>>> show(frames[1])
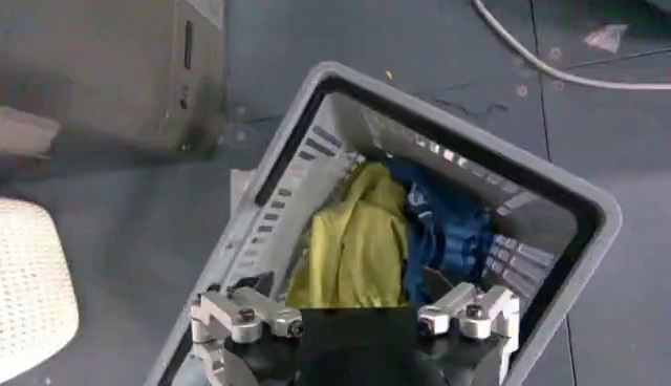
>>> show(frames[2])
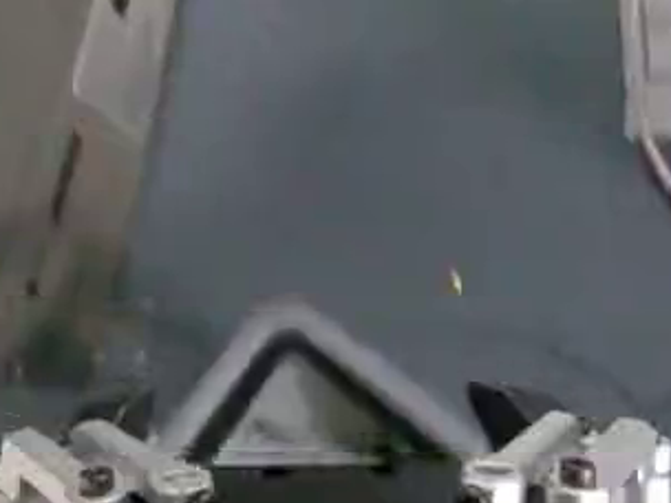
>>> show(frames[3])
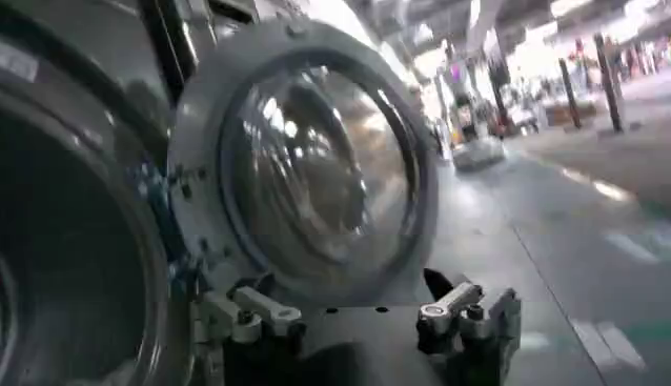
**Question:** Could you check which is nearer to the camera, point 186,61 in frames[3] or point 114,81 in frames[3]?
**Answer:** Looks like point 114,81 in frames[3].

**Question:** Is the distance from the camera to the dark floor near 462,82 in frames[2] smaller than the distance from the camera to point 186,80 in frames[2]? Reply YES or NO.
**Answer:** YES

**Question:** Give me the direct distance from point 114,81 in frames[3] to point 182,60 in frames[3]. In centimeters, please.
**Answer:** ~19.2 centimeters

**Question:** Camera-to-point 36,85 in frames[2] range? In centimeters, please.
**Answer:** Its depth is about 57.5 centimeters.

